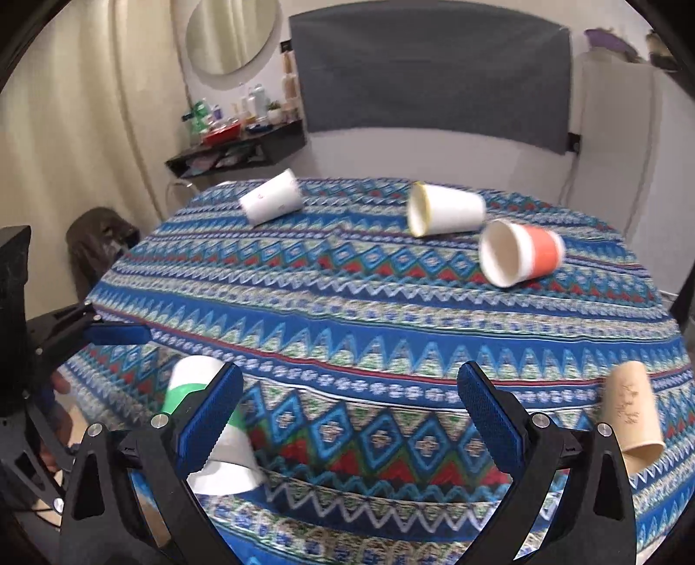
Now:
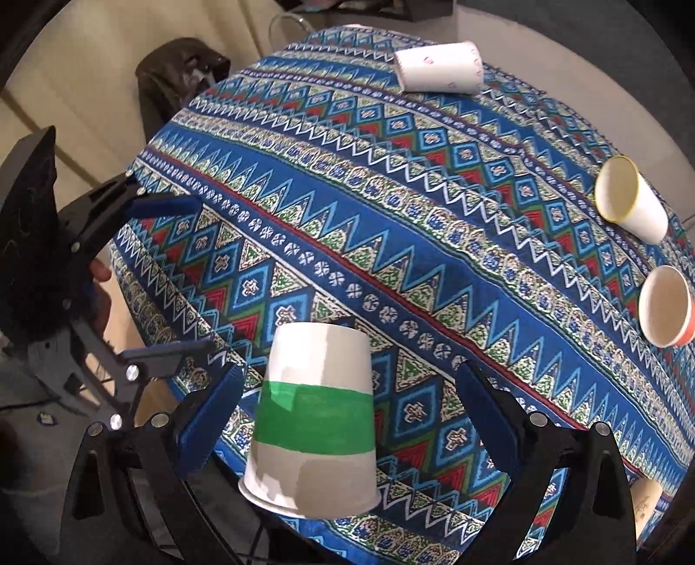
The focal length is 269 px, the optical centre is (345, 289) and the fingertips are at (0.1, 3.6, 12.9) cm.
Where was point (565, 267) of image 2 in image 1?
[387, 285]
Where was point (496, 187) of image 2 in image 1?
[316, 261]
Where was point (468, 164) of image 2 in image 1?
[296, 257]
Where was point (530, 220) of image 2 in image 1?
[347, 270]
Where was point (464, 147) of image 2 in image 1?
[294, 247]
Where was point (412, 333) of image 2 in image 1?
[268, 369]
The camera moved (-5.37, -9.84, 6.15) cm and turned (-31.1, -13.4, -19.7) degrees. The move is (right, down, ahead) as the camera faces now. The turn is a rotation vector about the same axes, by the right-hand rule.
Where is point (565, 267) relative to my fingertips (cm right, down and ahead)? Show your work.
Match in image 1: (387, 285)
Lens distortion: large, but it mostly cancels out here
Corrected for the turn = (387, 285) rotated by (31.1, 13.4, 19.7) degrees = (496, 150)
Parallax in y = 150 - 267 = -117 px
Pixels from centre = 150 - 289 = -139 px
Depth = (focal length · move down - pixels from centre · move ahead) / parallax = (269 · (-9.84) - (-139) · 6.15) / (-117) = (-2646.96 - (-854.85)) / (-117) = -1792.11 / (-117) = 15.3 cm
Right of the camera ≈ 16.8 cm
Down from the camera ≈ -1.7 cm
From the fingertips = (right, down, depth) - fingertips = (16.8, -1.7, 15.3) - (0.1, 3.6, 12.9) = (16.7, -5.3, 2.4) cm
Between the fingers? no
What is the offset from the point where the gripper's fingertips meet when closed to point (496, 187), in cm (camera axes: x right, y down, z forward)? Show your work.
Match in image 1: (316, 261)
Lens distortion: too large to triangulate
Depth ≈ 18.9 cm
Right of the camera ≈ 12.8 cm
Down from the camera ≈ -8.7 cm
From the fingertips = (right, down, depth) - fingertips = (12.8, -8.7, 18.9) - (0.1, 3.6, 12.9) = (12.7, -12.3, 6.0) cm
Between the fingers? no
